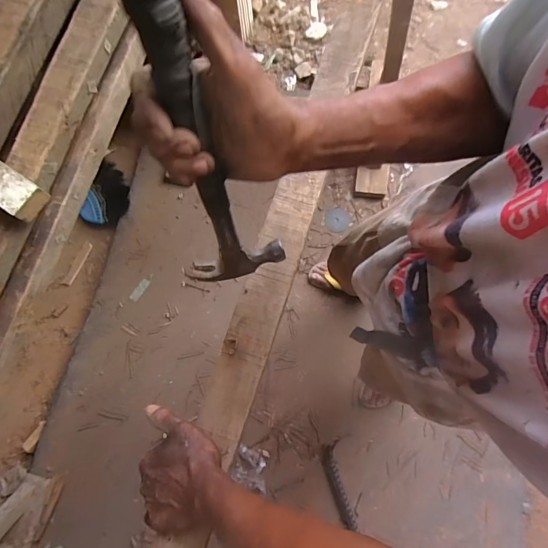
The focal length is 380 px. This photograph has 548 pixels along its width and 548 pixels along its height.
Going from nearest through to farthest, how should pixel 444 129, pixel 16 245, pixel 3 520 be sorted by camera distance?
pixel 444 129
pixel 16 245
pixel 3 520

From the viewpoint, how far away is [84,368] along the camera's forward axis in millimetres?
1255

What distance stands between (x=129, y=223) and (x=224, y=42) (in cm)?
123.4

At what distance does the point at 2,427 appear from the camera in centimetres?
124.5

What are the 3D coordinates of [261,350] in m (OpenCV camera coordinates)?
(-0.016, 0.096, 0.474)

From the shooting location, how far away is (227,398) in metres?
0.464

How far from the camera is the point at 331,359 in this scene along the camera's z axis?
1.272 metres

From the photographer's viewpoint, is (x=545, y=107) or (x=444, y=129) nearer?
(x=545, y=107)

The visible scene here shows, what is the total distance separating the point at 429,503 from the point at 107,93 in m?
1.356

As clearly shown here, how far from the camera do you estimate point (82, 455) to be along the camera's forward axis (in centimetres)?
119.0

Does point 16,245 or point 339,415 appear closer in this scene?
point 16,245

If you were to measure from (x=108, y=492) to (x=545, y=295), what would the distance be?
133.7 cm

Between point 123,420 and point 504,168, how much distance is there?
1282 millimetres

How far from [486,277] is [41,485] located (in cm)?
138.7

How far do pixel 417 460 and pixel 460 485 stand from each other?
0.461 feet

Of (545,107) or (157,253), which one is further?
(157,253)

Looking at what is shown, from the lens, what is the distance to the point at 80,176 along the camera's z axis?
21.73 inches

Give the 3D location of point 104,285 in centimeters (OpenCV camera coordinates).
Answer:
(-60.3, 4.0, 134.0)

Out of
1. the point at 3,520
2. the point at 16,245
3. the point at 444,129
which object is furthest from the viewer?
the point at 3,520

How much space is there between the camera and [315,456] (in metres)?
1.191

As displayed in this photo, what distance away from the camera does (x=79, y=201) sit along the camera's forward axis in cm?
56.3

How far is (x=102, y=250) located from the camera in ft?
4.716

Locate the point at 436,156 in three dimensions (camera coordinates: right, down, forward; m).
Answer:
(0.157, -0.113, 0.363)
